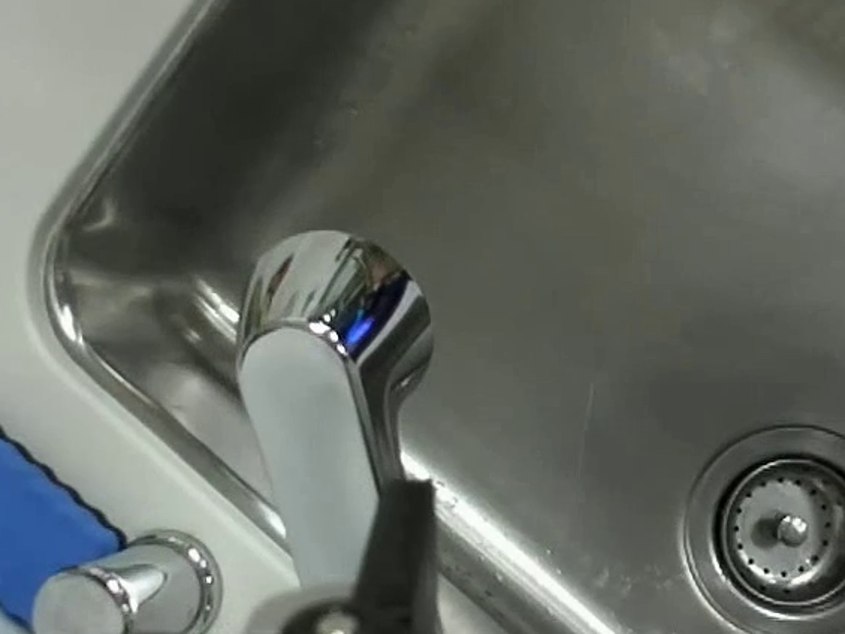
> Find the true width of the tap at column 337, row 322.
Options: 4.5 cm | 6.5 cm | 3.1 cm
4.5 cm
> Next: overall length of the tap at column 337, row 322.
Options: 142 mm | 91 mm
91 mm
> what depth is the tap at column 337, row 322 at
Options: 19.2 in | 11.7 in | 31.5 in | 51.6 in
11.7 in
